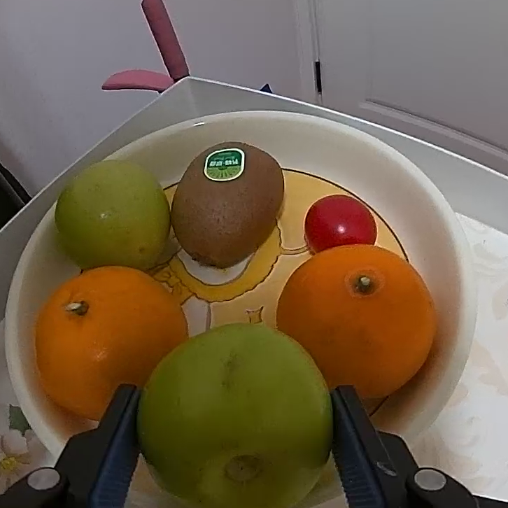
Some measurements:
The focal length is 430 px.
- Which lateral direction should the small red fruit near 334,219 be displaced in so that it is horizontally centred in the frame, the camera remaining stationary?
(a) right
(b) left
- b
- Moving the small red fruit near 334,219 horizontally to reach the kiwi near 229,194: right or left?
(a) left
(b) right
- a
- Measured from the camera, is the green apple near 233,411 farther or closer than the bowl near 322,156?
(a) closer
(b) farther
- a
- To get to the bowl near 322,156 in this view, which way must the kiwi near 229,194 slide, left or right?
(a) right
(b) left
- a
